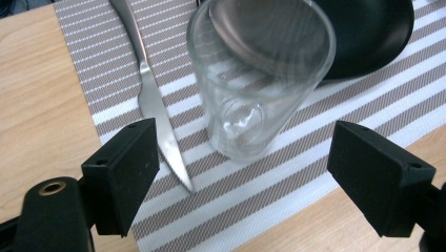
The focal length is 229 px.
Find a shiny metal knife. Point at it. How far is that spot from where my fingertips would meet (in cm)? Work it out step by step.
Where the fingertips would meet: at (242, 141), depth ≈ 11.4 cm
Shiny metal knife: at (152, 99), depth ≈ 20.3 cm
Ahead = object depth - fingertip depth = 20.3 - 11.4 = 8.9 cm
Right of the fingertips ≈ -7.2 cm
Down from the fingertips ≈ -3.2 cm
Distance = sqrt(ahead^2 + right^2 + down^2) = sqrt(8.9^2 + (-7.2)^2 + (-3.2)^2) = 11.9 cm
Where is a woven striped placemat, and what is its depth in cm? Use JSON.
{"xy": [293, 173], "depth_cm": 18.3}
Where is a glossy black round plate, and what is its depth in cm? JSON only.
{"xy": [368, 31], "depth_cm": 22.3}
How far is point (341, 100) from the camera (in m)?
0.207
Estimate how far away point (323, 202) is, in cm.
17.6
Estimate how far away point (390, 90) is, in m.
0.212
